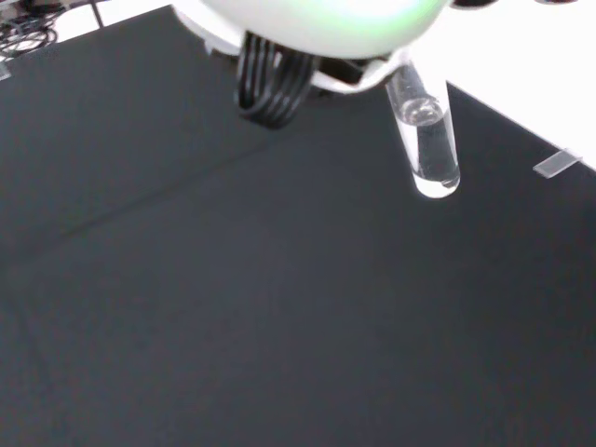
What's the straight distance from the point at x=302, y=359 over to the point at x=17, y=209? I need it in metres. Tell me briefly.
=> roughly 0.311 m
How far does the camera sit from the point at x=26, y=250? I need it in metres. Tell me briefly.
=> About 0.502 m from the camera.
Can you tell if the point at x=285, y=208 is closer to the camera than the point at x=463, y=74? (Y/N)
=> Y
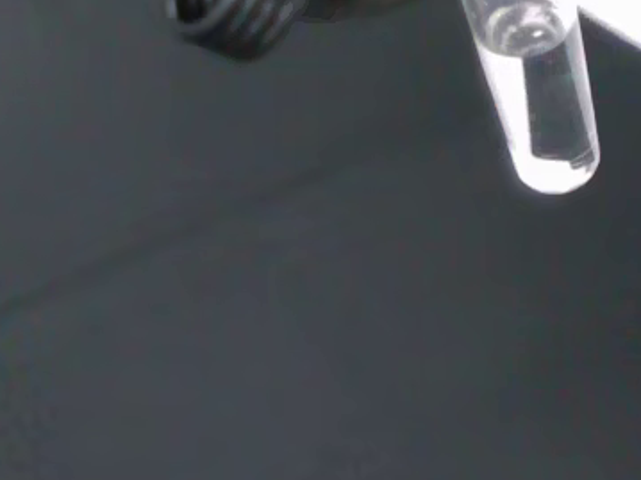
What's the straight distance from the point at x=109, y=97 over to the point at x=320, y=391? I need it in metres. Tell me briefly.
=> roughly 0.280 m
How far does the camera sit from the point at x=361, y=225? I need it in metres. Tell me briefly.
=> About 0.588 m from the camera.
Can you tell if the point at x=45, y=430 is closer to the camera than the point at x=109, y=97? (Y/N)
=> Y
